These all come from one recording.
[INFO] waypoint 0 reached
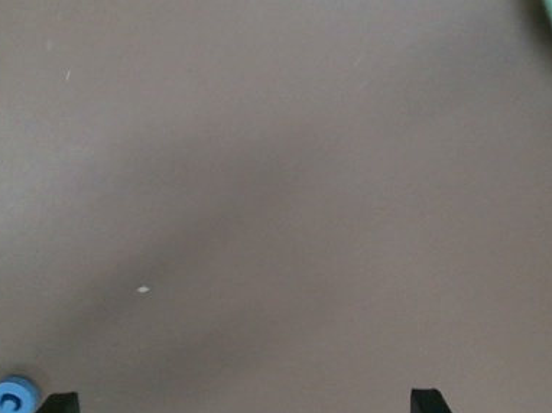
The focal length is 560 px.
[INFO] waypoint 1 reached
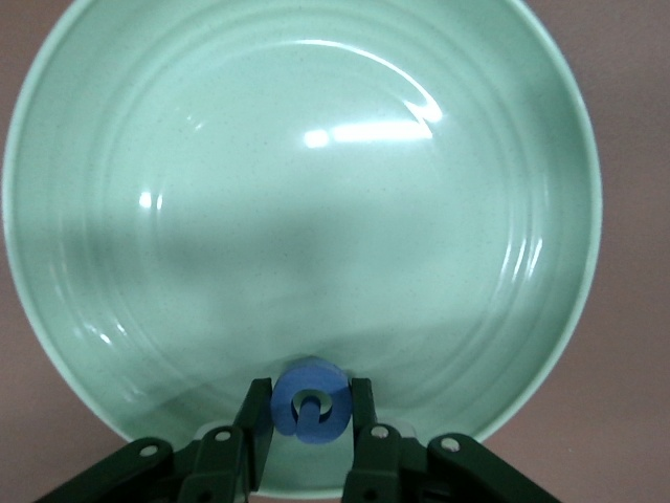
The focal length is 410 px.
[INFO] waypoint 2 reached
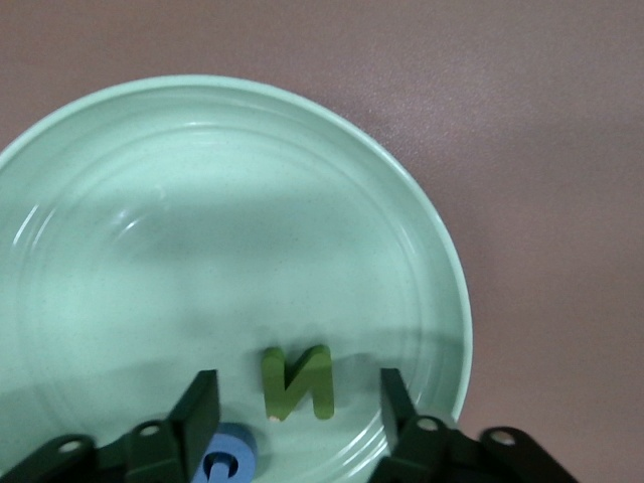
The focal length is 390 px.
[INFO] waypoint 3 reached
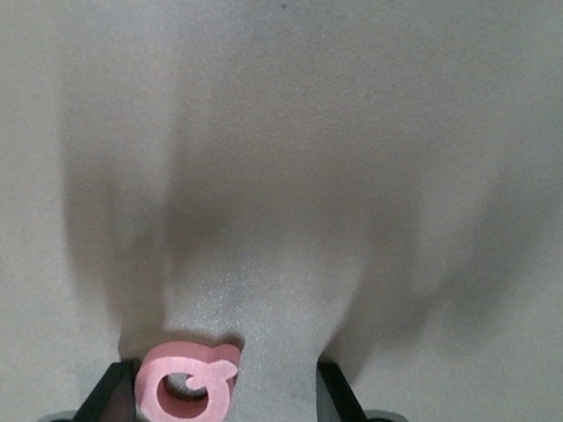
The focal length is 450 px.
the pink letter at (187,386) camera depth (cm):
15.3
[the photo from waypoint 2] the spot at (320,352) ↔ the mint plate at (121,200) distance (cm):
10.1
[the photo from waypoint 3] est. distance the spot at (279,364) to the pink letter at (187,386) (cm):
3.3
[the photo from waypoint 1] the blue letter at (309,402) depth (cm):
14.8
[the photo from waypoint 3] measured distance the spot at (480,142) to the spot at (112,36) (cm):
10.6
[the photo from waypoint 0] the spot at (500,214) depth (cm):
36.0
